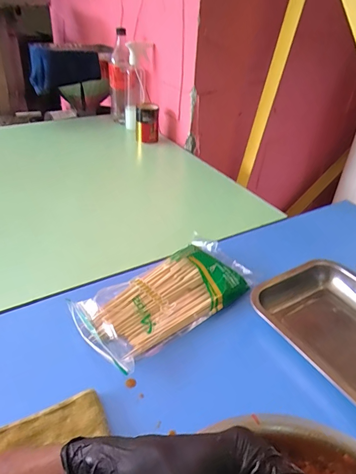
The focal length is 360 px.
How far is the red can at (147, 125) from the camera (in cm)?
105.7
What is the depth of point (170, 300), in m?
0.509
